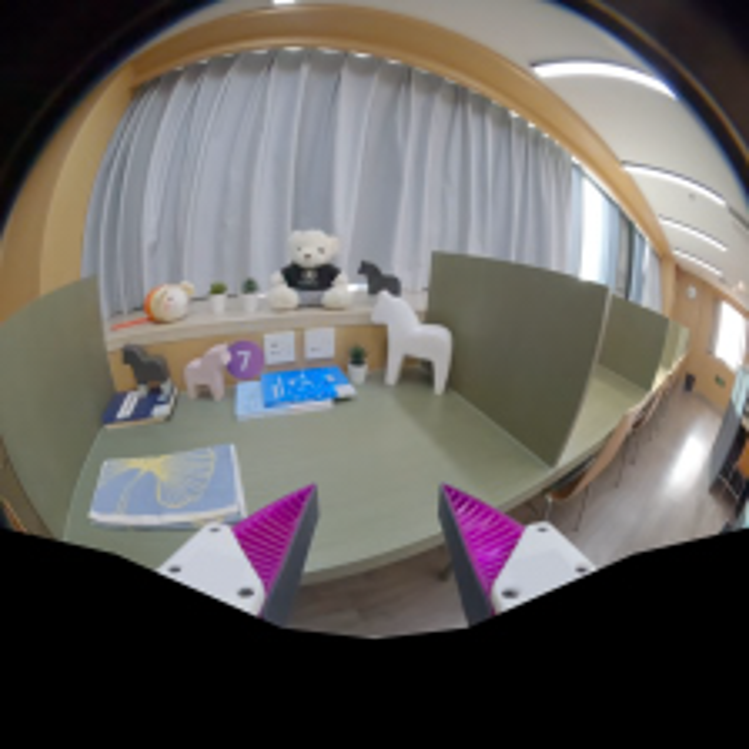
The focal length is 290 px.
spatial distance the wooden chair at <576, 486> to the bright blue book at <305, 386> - 38.0 inches
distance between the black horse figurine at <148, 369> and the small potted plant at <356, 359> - 23.7 inches
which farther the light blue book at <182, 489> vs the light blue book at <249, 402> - The light blue book at <249, 402>
